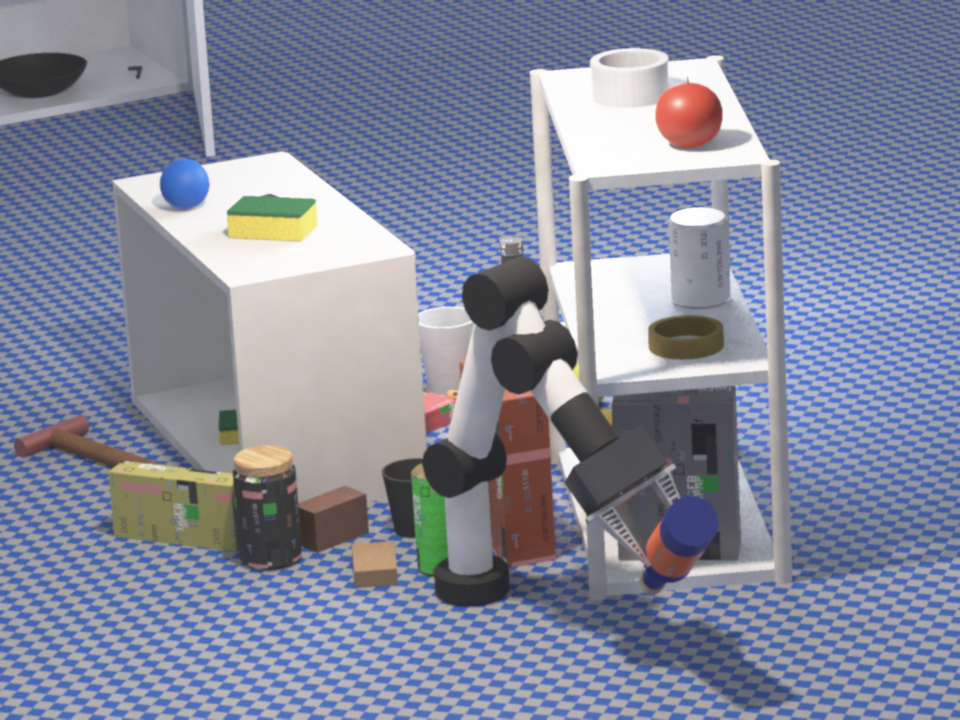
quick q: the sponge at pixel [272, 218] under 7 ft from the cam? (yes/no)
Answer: no
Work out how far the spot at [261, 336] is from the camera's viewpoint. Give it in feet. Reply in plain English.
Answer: About 16.5 ft from the camera.
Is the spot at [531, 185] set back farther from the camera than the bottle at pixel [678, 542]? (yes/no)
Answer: yes
